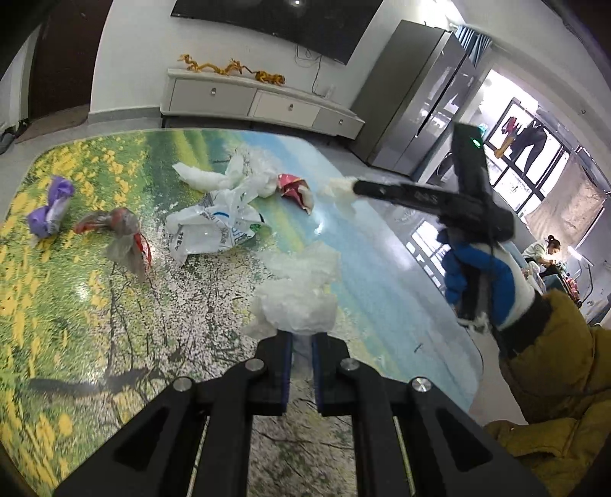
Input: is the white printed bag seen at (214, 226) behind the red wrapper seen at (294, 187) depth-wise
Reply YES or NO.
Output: NO
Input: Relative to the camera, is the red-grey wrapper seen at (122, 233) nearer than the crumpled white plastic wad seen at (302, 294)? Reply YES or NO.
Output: NO
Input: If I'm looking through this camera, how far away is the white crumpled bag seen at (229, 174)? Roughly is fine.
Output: 0.25 meters
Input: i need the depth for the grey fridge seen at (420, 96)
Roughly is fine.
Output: 1.58 meters
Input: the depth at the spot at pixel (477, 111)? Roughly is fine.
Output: 2.41 meters
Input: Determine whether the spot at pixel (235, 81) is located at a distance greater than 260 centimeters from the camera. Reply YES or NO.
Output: NO
